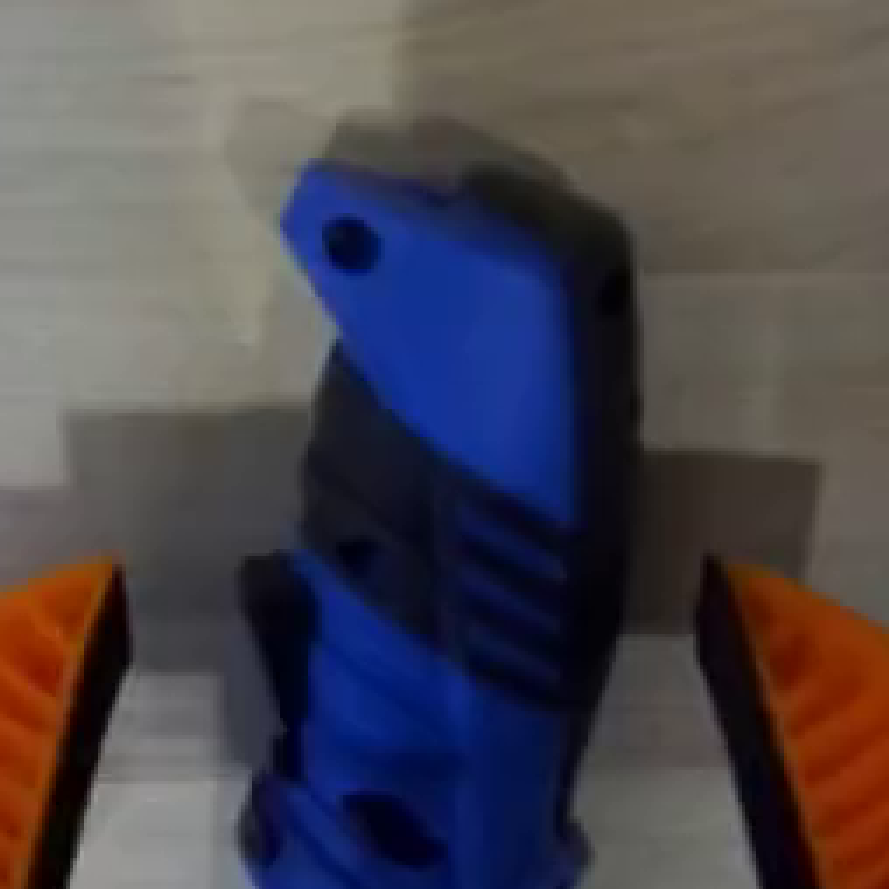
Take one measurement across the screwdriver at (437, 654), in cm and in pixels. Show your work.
Actual span ≈ 5.6 cm
Edges: (250, 633), (608, 674)
Apparent span = √((608 − 250)² + (674 − 633)²) = 360 px
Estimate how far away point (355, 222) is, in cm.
18.1
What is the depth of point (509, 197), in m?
0.185
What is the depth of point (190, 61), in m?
0.171
